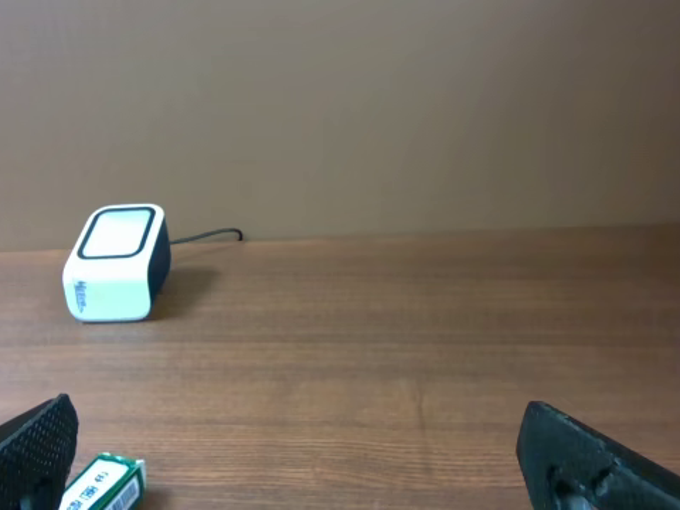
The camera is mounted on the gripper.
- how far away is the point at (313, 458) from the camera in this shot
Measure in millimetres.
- around 308 millimetres
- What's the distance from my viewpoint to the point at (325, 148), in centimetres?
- around 57.5 centimetres
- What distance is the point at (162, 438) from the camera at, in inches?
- around 12.6 inches
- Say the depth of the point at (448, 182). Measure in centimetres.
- around 60.1 centimetres
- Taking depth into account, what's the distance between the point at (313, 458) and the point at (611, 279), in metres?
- around 0.380 metres
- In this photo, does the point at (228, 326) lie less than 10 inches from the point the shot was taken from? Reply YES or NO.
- NO
